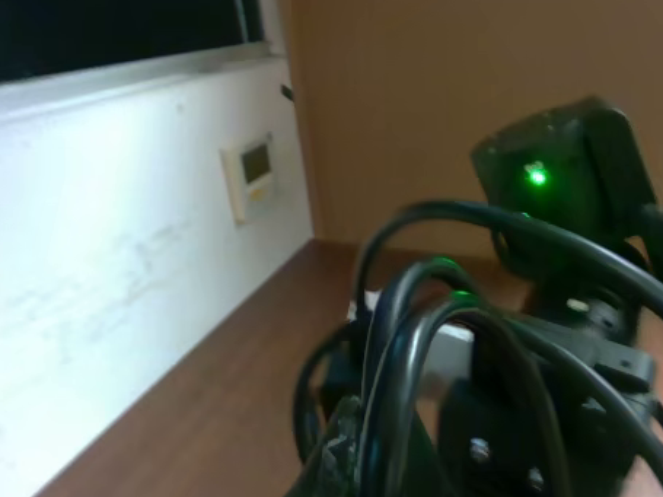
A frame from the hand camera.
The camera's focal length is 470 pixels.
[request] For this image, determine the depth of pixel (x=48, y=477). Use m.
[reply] 0.550 m
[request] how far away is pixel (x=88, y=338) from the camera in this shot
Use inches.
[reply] 22.7 in
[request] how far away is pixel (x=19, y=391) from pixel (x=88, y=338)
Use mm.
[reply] 84 mm
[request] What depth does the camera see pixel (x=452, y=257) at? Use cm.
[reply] 91.3 cm
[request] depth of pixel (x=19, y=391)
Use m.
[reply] 0.512 m
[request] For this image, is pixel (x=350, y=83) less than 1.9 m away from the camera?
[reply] yes
